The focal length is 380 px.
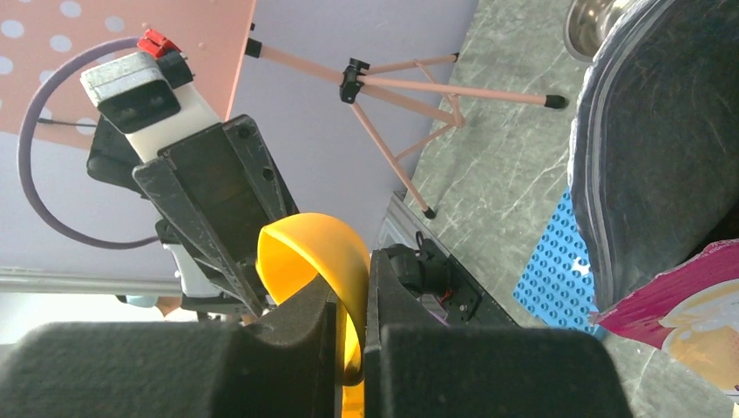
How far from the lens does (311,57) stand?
0.741 meters

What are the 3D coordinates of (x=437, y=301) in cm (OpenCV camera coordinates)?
(11.4, 17.8, 71.1)

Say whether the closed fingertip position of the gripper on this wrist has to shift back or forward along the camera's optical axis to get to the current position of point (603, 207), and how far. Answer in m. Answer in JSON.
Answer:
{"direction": "forward", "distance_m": 0.028}

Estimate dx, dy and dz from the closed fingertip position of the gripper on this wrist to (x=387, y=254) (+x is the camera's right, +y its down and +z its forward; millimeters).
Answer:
(25, 64, 513)

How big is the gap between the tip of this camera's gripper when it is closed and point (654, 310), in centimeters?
12.7

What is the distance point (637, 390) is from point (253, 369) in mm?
518

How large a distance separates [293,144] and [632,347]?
67.4 centimetres

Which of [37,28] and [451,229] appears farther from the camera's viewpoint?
[451,229]

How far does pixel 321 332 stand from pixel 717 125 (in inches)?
10.06

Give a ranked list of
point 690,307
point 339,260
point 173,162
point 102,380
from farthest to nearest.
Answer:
1. point 173,162
2. point 690,307
3. point 339,260
4. point 102,380

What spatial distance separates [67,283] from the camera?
2.458ft

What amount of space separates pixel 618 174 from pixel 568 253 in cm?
33.9

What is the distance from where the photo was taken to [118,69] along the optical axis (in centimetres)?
22.0

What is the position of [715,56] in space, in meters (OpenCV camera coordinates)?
(0.178, -0.079, 0.196)

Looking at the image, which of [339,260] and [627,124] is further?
[627,124]

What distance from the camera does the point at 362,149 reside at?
0.872 metres

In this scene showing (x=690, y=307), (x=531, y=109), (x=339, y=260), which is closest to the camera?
(x=339, y=260)

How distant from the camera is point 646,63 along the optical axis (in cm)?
17.8

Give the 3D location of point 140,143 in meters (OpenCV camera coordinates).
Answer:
(-0.155, -0.042, 0.246)

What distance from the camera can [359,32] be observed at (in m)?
0.752

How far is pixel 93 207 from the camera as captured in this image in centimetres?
72.7

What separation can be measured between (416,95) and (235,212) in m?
0.670

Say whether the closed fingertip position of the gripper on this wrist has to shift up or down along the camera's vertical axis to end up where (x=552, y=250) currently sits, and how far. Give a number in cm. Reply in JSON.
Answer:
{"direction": "down", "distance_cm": 4.0}

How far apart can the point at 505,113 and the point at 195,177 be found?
1.799 feet

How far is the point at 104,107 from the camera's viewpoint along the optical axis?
21.8cm

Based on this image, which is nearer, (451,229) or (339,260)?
(339,260)

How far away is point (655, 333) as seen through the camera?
183 millimetres
